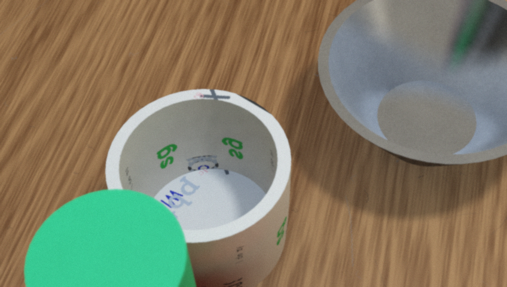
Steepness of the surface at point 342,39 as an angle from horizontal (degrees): 58
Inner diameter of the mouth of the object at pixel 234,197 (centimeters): 4.8
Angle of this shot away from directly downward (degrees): 36
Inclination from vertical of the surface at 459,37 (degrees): 33
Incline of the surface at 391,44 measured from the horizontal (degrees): 57
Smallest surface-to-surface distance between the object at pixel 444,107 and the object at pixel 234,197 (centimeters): 2.1
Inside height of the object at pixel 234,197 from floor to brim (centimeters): 3.8
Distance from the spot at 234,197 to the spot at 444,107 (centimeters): 8.7
